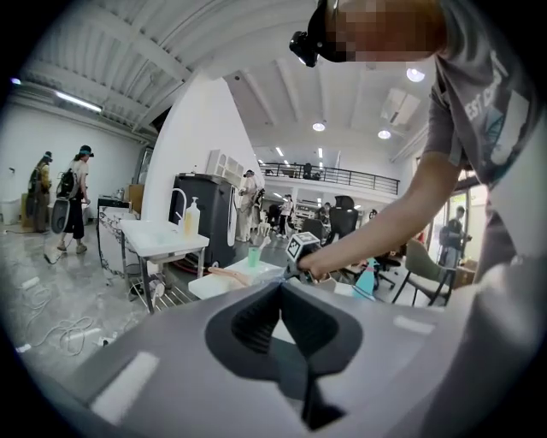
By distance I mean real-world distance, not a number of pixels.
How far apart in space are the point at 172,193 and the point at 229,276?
1.337 metres

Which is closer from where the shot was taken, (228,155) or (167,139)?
(167,139)

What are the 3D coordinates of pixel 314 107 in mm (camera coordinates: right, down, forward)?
(1770, -5408, 4984)

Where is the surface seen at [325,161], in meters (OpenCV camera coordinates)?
(2.591, -3.124, 6.450)

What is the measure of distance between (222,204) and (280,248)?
82.34 inches

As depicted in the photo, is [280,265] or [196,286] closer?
[196,286]

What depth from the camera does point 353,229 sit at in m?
1.524

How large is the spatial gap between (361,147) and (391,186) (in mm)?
2480

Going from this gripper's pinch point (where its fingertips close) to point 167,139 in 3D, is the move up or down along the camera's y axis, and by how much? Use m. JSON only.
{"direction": "up", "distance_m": 0.994}

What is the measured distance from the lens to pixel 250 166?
13.099 feet

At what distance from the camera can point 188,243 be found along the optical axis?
73.5 centimetres

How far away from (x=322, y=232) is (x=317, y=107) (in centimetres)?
636.0

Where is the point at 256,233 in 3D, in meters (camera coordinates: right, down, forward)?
(-0.715, 0.505, 4.374)

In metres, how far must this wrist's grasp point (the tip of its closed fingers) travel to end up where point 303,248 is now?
0.276

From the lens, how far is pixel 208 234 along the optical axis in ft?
4.025

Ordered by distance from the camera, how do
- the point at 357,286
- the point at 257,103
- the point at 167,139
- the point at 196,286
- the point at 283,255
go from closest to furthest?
1. the point at 196,286
2. the point at 357,286
3. the point at 167,139
4. the point at 283,255
5. the point at 257,103

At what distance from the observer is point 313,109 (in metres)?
5.157

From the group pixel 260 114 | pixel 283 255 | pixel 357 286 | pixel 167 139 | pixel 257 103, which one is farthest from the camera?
pixel 260 114

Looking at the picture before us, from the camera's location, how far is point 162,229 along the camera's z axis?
2.737 feet

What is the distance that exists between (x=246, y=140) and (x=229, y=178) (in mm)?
1521

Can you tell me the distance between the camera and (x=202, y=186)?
119.8 cm

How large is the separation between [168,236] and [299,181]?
20.868ft

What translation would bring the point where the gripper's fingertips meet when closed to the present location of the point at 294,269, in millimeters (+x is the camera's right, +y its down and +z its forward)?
(46, 111, 289)

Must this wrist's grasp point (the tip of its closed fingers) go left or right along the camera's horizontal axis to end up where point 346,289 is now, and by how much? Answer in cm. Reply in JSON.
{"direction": "right", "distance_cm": 33.4}

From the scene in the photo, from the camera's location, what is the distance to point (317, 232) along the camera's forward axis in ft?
7.054

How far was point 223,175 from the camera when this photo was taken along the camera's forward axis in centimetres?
273.8

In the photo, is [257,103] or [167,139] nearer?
[167,139]
